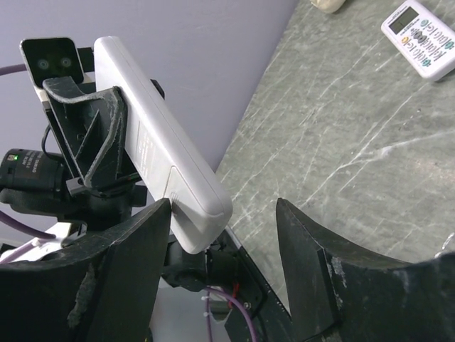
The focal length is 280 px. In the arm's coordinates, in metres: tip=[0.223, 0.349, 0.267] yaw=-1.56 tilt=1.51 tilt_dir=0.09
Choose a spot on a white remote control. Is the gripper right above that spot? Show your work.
White remote control: at (424, 39)
Going straight down, the gripper lands at: (222, 204)
Offset right in the image ~ 0.087 m
Offset up in the image ~ 0.250 m
Image right, in the arm's axes = (cos(yaw), sin(yaw)) = (cos(-1.56), sin(-1.56)) = (0.011, -1.000)
Image up, in the arm's axes = (-sin(yaw), cos(yaw)) = (1.000, 0.011)
Move = offset right * image right + offset up * image up = 0.087 * (0.011, -1.000) + 0.250 * (1.000, 0.011) = (0.251, -0.084) m
Goal = tip + move = (0.223, 0.349) + (0.251, -0.084) = (0.474, 0.265) m
Distance to move = sqrt(0.251**2 + (-0.084)**2) = 0.265 m
Lined up (within 0.02 m)? 0.265 >= 0.02, so no
